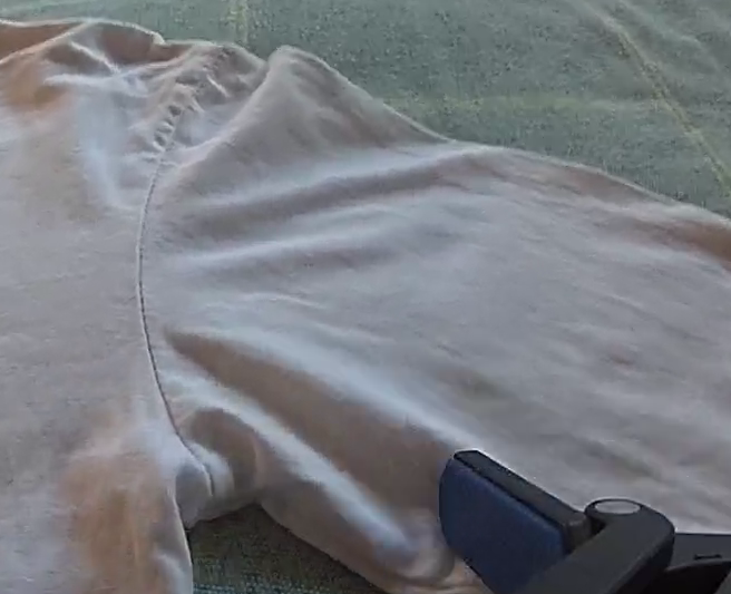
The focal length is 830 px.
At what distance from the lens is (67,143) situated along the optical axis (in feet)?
0.783

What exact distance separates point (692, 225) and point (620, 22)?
0.454 ft

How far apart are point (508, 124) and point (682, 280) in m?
0.086

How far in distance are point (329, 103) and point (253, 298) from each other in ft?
0.287

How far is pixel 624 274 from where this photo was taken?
0.214 metres

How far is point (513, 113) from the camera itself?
0.902 ft

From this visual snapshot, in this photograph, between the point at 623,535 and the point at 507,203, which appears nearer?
the point at 623,535

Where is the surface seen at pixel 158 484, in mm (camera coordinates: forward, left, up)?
(147, 37, -35)

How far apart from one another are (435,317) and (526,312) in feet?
0.077

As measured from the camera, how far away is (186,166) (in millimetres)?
227

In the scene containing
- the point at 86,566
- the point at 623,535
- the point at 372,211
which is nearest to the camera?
the point at 623,535

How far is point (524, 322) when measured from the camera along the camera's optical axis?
0.199 meters

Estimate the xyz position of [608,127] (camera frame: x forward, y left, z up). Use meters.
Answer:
(0.271, -0.084, 0.055)

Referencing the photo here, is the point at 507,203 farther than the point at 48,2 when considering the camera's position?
No

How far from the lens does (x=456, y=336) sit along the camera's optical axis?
193 millimetres

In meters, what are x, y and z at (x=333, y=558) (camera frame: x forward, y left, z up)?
(0.154, 0.005, -0.050)

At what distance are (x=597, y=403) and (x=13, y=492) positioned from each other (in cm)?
12.7

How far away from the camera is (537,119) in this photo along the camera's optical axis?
0.272m

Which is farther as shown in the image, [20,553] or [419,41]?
[419,41]

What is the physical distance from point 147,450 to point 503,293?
0.318ft

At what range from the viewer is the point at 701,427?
17.9 centimetres

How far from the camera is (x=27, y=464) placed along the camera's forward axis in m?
0.158

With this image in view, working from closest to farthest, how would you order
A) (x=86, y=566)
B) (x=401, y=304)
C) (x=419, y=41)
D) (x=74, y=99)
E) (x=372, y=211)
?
(x=86, y=566) < (x=401, y=304) < (x=372, y=211) < (x=74, y=99) < (x=419, y=41)
